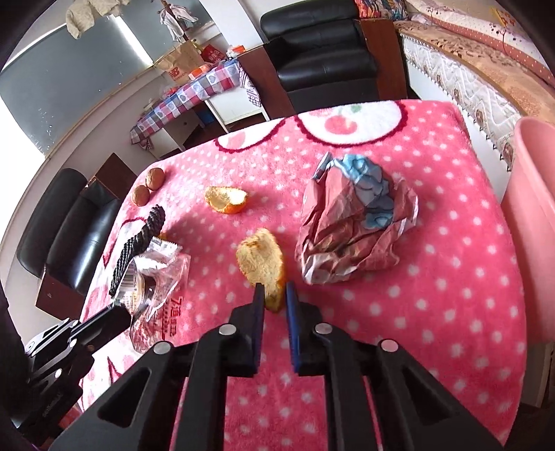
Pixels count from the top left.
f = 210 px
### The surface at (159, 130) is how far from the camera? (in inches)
59.3

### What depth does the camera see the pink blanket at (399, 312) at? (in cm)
9.8

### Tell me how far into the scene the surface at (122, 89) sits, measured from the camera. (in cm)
127.2

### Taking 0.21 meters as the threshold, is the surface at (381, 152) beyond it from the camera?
no

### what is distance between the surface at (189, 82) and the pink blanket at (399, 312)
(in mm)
1825

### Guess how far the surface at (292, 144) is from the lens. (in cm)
21.3

